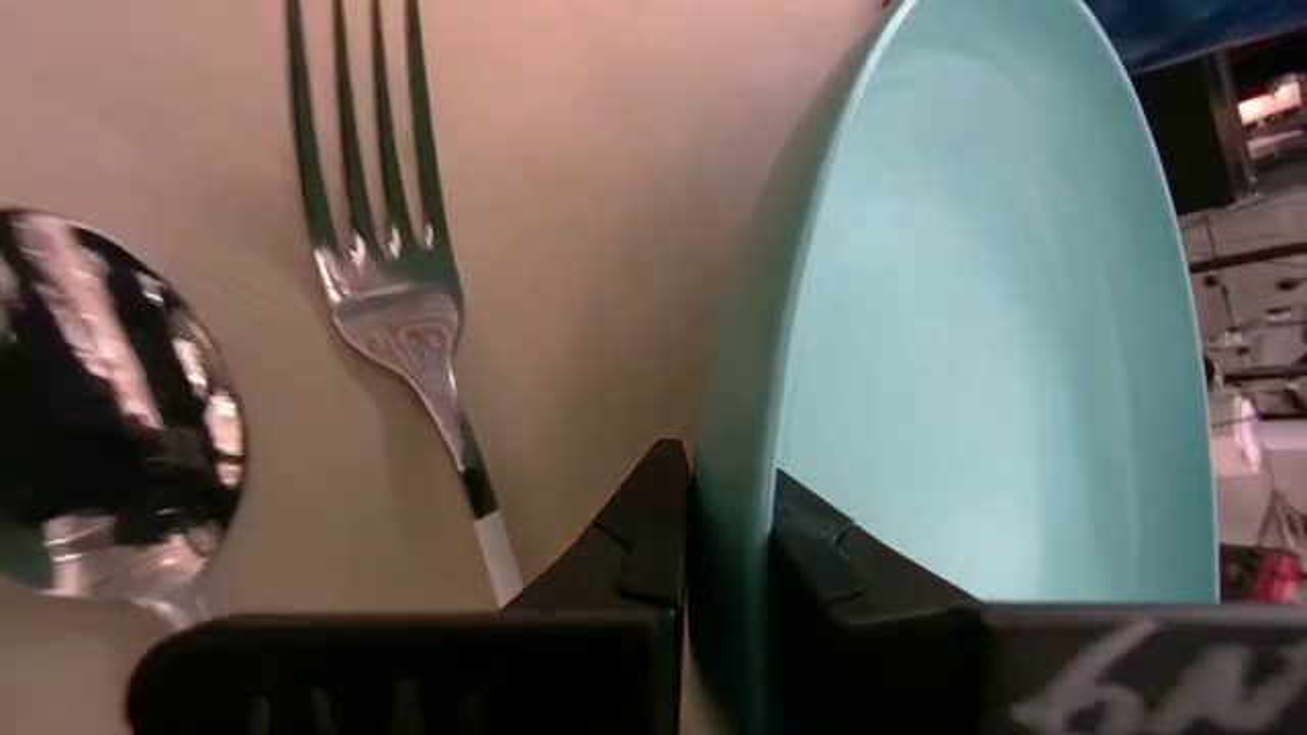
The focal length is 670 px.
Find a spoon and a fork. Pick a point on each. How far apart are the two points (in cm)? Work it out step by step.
Spoon: at (119, 417), depth ≈ 9.4 cm
Fork: at (389, 272), depth ≈ 12.5 cm
Offset in the image plane ≈ 3.6 cm
Depth offset = 12.5 - 9.4 = 3.1 cm
Distance = √(offset in the image plane² + depth offset²) = √(3.6² + 3.1²) = 4.8 cm
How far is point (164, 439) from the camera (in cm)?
9.7
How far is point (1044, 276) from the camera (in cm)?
19.6
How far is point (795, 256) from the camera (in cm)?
8.7
